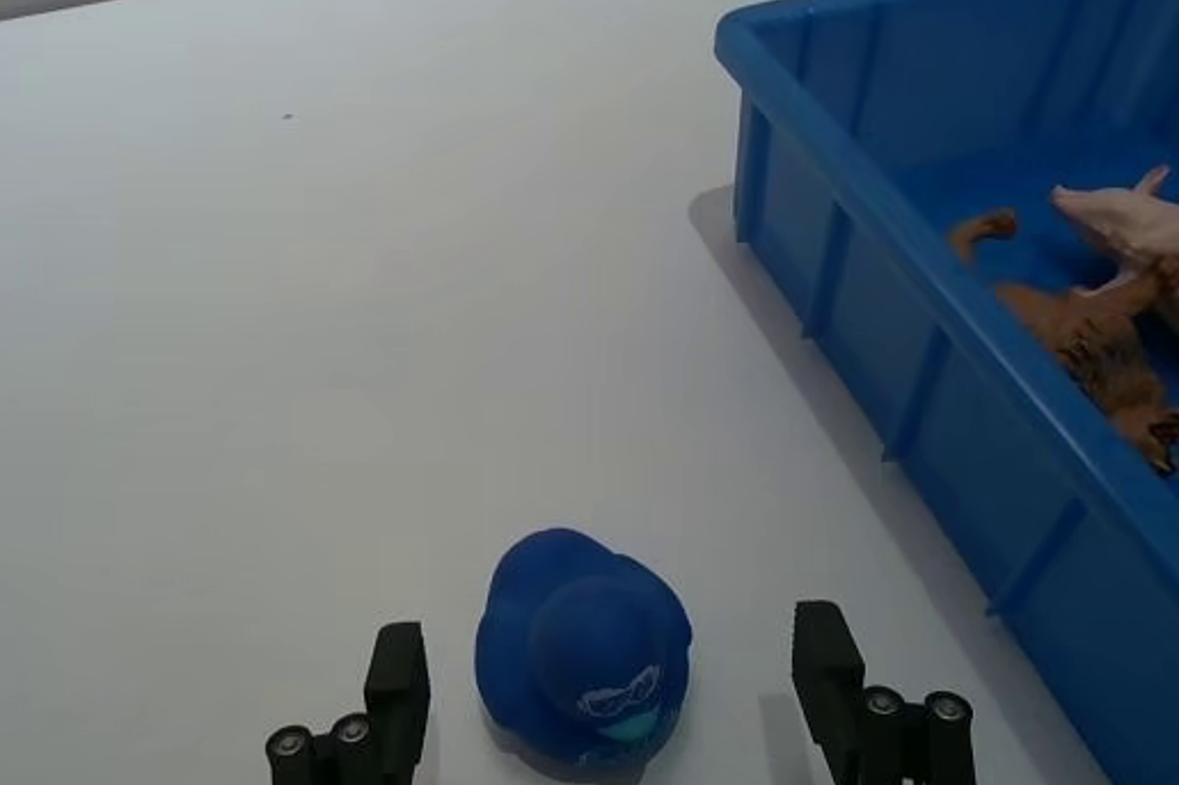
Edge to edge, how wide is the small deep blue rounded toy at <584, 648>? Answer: 45 mm
